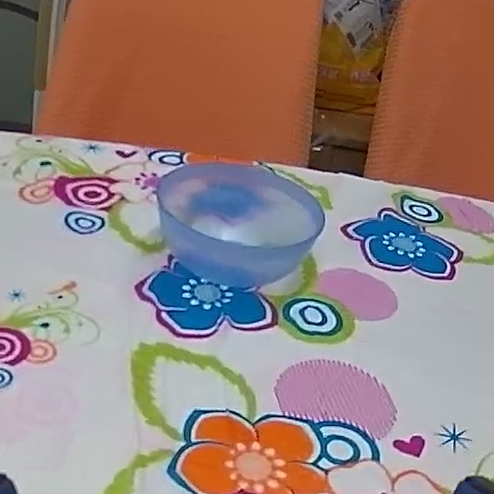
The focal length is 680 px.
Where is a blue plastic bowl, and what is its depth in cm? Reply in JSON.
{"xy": [226, 207], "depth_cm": 43.6}
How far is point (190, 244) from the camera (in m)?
0.371
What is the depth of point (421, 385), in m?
0.367
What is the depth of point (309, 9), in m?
0.857
